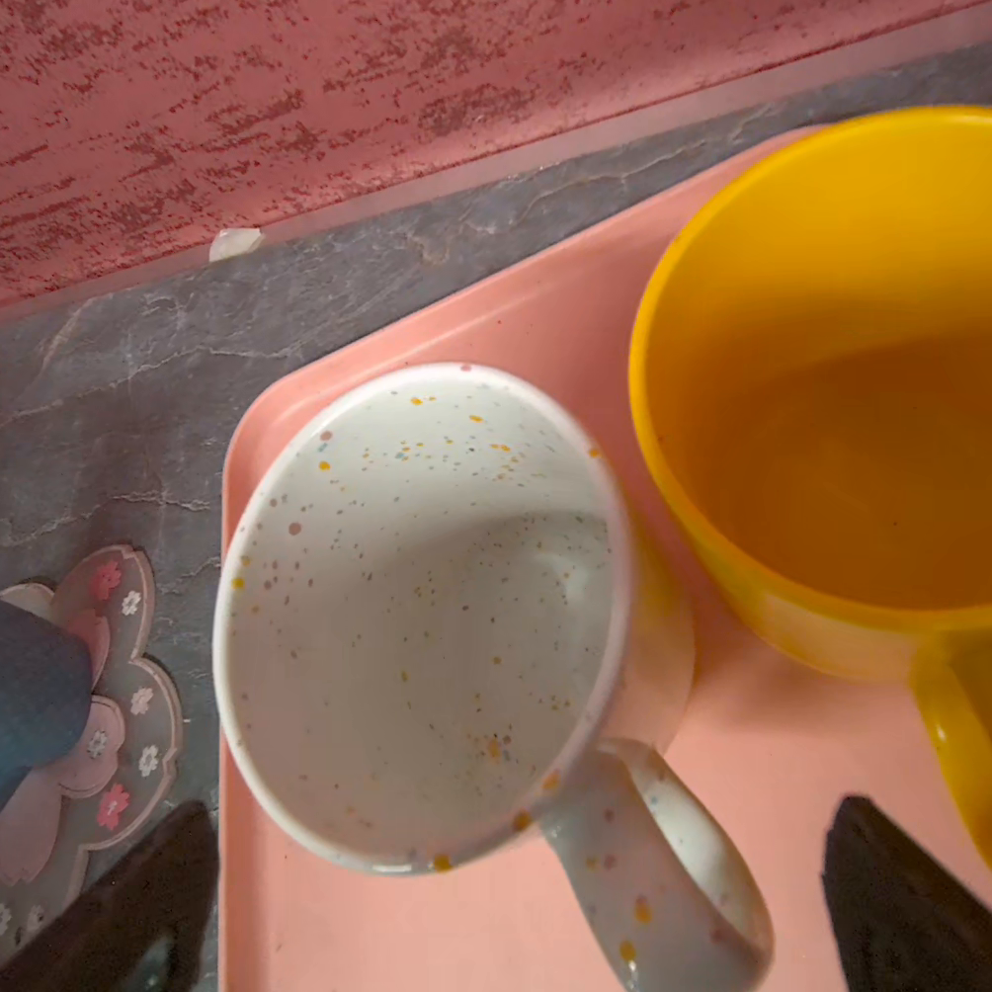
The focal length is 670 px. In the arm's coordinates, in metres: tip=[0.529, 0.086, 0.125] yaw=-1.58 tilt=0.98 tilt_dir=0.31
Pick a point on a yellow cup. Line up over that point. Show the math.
Yellow cup: at (873, 287)
Where the gripper would land: (533, 841)
Offset right in the image ≈ 0.069 m
Offset up in the image ≈ 0.097 m
Image right, in the arm's axes = (cos(yaw), sin(yaw)) = (cos(-1.58), sin(-1.58)) = (-0.009, -1.000)
Image up, in the arm's axes = (-sin(yaw), cos(yaw)) = (1.000, -0.009)
Move = offset right · image right + offset up · image up = 0.069 · (-0.009, -1.000) + 0.097 · (1.000, -0.009) = (0.096, -0.070) m
New position = tip + move = (0.529, 0.086) + (0.096, -0.070) = (0.625, 0.016) m
Distance to move = √(0.096² + (-0.070)²) = 0.119 m
Lined up before moving (within 0.02 m)? 0.119 ≥ 0.02, so no
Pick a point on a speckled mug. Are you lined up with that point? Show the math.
Speckled mug: at (453, 509)
Where the gripper would land: (533, 841)
Offset right in the image ≈ -0.038 m
Offset up in the image ≈ 0.073 m
Image right, in the arm's axes = (cos(yaw), sin(yaw)) = (cos(-1.58), sin(-1.58)) = (-0.009, -1.000)
Image up, in the arm's axes = (-sin(yaw), cos(yaw)) = (1.000, -0.009)
Move = offset right · image right + offset up · image up = -0.038 · (-0.009, -1.000) + 0.073 · (1.000, -0.009) = (0.073, 0.037) m
New position = tip + move = (0.529, 0.086) + (0.073, 0.037) = (0.602, 0.123) m
Distance to move = √(0.073² + 0.037²) = 0.082 m
Lined up (within 0.02 m)? 0.082 ≥ 0.02, so no
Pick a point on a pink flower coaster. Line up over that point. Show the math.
Pink flower coaster: at (90, 796)
Where the gripper would land: (533, 841)
Offset right in the image ≈ -0.224 m
Offset up in the image ≈ 0.007 m
Image right, in the arm's axes = (cos(yaw), sin(yaw)) = (cos(-1.58), sin(-1.58)) = (-0.009, -1.000)
Image up, in the arm's axes = (-sin(yaw), cos(yaw)) = (1.000, -0.009)
Move = offset right · image right + offset up · image up = -0.224 · (-0.009, -1.000) + 0.007 · (1.000, -0.009) = (0.009, 0.224) m
New position = tip + move = (0.529, 0.086) + (0.009, 0.224) = (0.538, 0.310) m
Distance to move = √(0.009² + 0.224²) = 0.224 m
Lined up before moving (within 0.02 m)? 0.224 ≥ 0.02, so no
